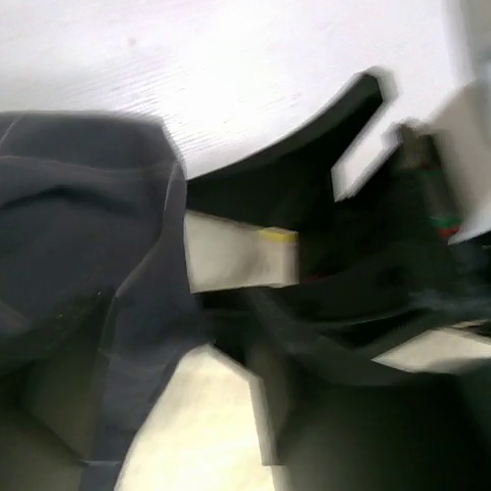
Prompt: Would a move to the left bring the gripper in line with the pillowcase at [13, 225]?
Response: yes

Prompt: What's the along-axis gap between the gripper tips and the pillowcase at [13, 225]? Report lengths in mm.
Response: Around 97 mm to go.

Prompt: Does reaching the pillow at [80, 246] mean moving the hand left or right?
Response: left

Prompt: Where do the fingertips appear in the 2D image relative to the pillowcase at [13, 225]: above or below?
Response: The fingertips appear below the pillowcase at [13, 225] in the 2D image.

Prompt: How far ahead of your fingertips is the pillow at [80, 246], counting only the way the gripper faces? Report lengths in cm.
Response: Still 9.2 cm.

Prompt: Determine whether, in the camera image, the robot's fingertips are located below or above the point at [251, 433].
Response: In the camera image, the robot's fingertips are above the point at [251, 433].

